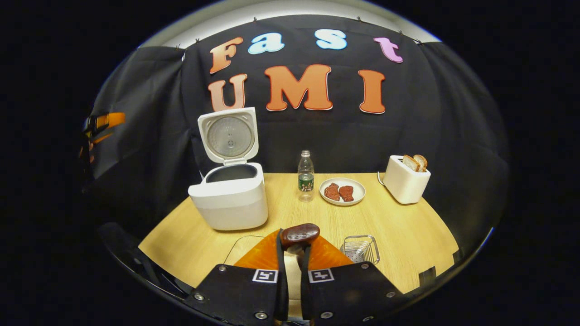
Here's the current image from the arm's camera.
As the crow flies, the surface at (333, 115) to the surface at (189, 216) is 87 centimeters.
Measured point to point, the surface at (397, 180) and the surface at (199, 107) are 124 centimeters apart.
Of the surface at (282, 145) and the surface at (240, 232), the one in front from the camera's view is the surface at (240, 232).
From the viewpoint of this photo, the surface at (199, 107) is 80 centimeters away.
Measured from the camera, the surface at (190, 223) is 41 centimeters away.
